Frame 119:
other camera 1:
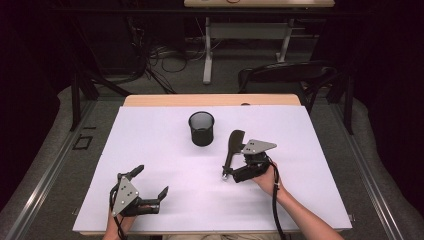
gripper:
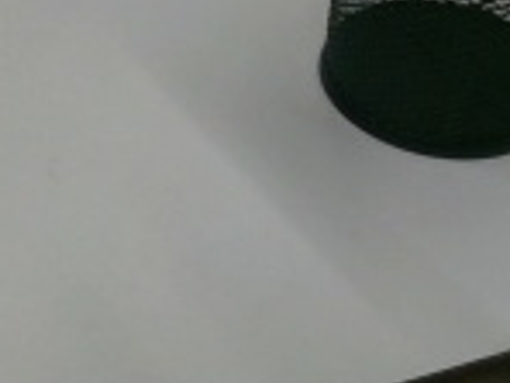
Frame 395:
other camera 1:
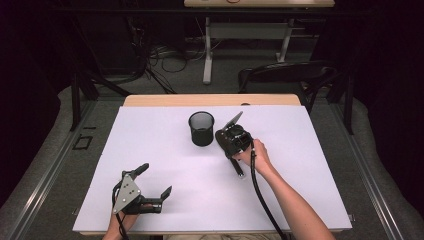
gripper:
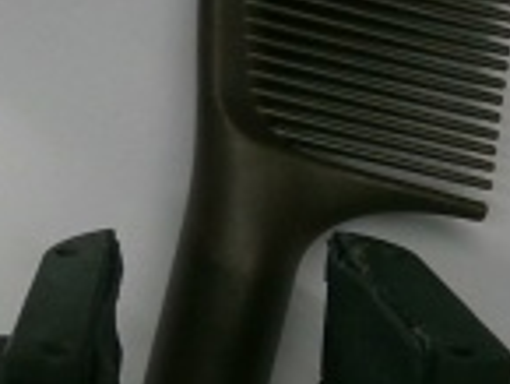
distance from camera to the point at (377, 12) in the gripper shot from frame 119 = 21.6 centimetres
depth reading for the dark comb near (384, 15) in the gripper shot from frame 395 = 12.4 centimetres
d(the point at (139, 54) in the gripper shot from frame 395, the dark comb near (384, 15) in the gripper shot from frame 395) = 3.9 centimetres
